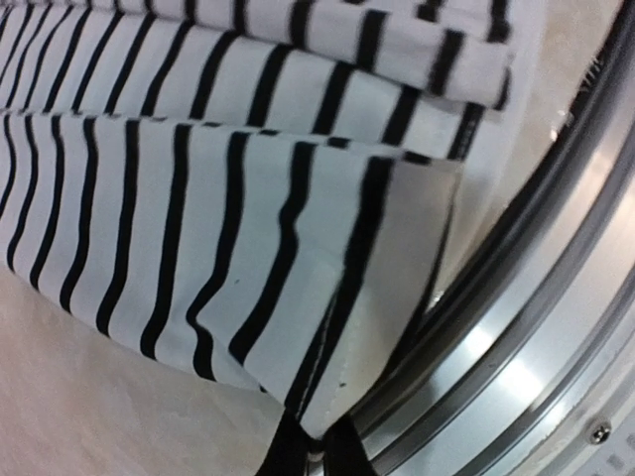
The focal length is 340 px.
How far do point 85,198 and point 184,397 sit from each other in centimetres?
7.4

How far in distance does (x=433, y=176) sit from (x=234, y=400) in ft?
0.291

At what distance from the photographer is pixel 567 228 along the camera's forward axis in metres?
0.081

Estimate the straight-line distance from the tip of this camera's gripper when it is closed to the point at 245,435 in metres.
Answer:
0.029

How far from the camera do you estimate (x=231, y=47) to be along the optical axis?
3.37 inches

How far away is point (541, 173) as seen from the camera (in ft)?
0.269

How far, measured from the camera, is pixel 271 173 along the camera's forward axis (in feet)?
0.268

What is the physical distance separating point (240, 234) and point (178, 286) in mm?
25

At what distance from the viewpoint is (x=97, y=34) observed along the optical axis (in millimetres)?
94

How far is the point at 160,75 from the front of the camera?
0.299 ft

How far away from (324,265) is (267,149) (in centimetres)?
3.2

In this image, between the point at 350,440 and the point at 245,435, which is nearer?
the point at 350,440

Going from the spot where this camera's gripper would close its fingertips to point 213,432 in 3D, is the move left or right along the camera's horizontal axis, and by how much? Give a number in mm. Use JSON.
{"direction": "left", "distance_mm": 35}

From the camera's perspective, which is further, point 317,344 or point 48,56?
point 48,56

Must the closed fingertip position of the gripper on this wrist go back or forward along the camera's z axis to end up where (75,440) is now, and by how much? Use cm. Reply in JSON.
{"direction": "forward", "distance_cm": 1.8}

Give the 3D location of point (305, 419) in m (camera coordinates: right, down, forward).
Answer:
(-0.002, 0.042, 0.068)

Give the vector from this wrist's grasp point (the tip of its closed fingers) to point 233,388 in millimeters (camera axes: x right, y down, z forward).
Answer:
(-26, -4, 4)

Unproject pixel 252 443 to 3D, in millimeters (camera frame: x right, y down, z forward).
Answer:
(-21, 72, 98)

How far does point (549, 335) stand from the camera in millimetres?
84

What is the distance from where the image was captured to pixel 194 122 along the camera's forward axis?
87 mm

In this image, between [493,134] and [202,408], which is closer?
[493,134]

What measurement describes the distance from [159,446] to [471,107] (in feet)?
0.512

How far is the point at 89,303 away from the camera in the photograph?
0.094m

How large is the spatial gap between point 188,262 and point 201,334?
0.021m

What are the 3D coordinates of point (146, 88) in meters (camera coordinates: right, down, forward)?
(-0.054, -0.046, 0.092)
